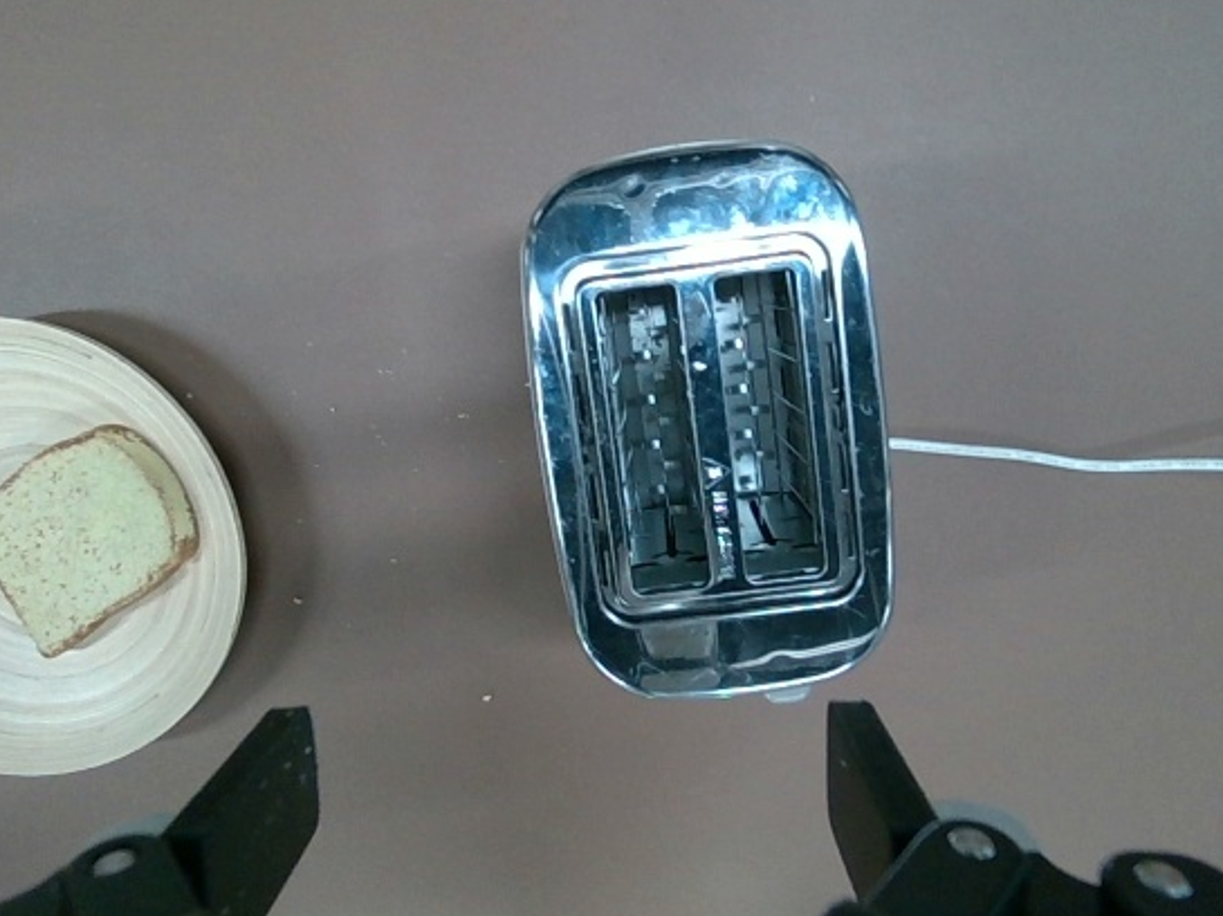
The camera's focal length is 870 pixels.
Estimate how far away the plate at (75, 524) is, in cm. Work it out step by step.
True span ≈ 29.6 cm
Edges: (75, 333), (75, 768)
Apparent span = 768 - 333 = 435 px
Distance = focal length * true span / apparent span = 870 * 29.6 / 435 = 59.2 cm
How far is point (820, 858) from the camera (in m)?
0.603
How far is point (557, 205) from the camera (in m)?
0.373
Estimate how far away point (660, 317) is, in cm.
48.6
